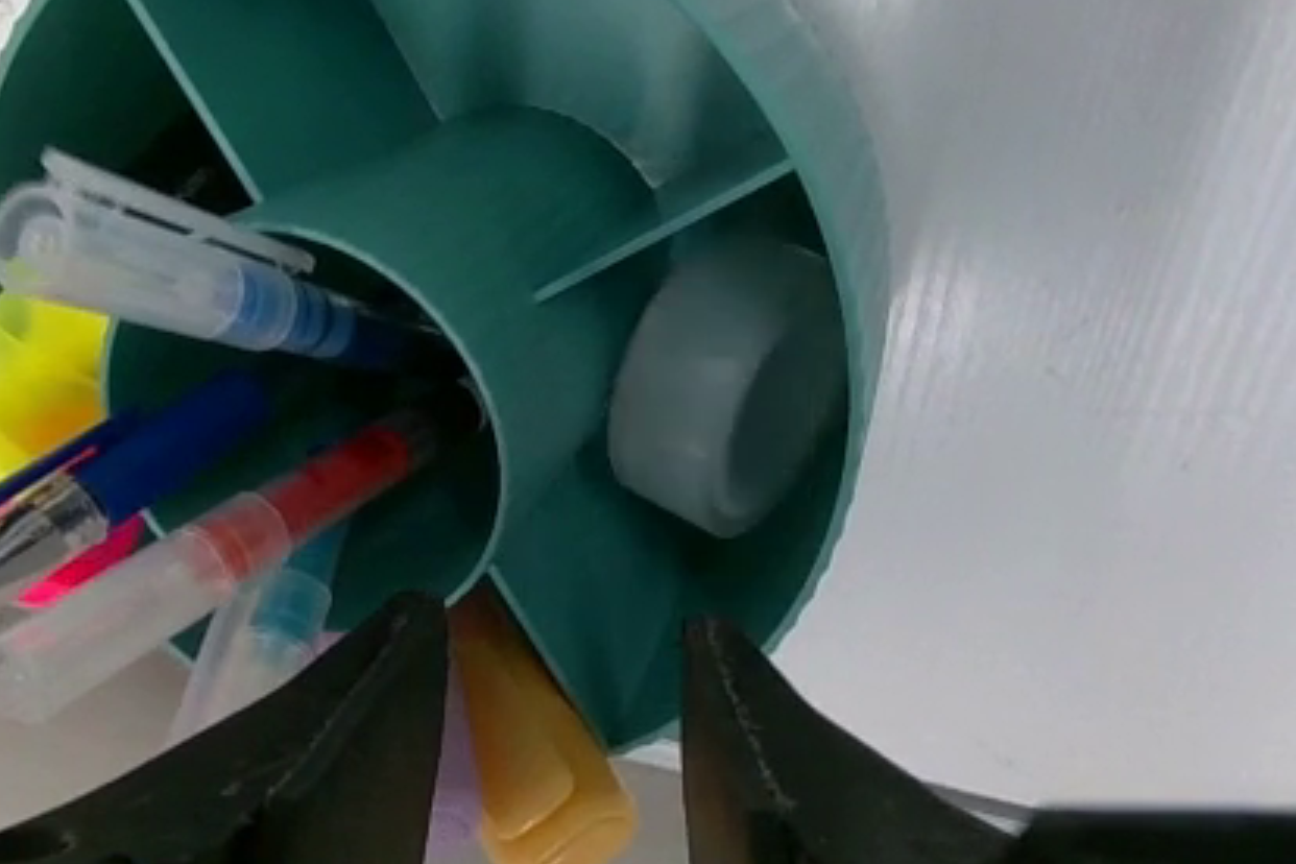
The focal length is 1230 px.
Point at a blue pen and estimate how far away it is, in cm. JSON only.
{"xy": [54, 511], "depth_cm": 16.2}
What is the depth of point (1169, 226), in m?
0.237
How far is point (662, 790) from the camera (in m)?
0.335
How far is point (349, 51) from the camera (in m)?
0.217
